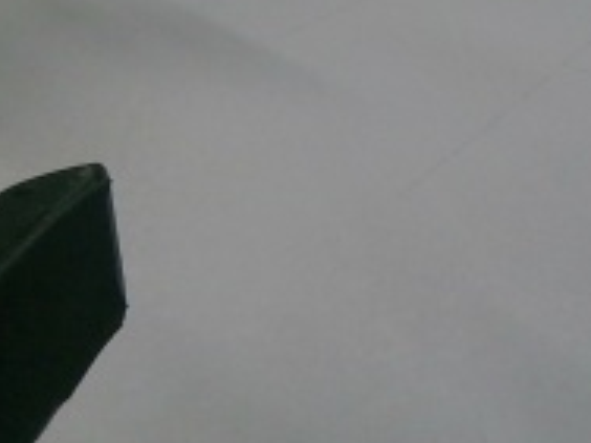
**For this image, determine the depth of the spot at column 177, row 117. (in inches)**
11.1

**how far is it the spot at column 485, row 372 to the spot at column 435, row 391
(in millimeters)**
15

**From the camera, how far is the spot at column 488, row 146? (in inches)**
10.3

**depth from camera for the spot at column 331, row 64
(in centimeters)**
31.4

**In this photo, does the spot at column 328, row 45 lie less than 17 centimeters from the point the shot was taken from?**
No

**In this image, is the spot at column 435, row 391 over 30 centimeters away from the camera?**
No

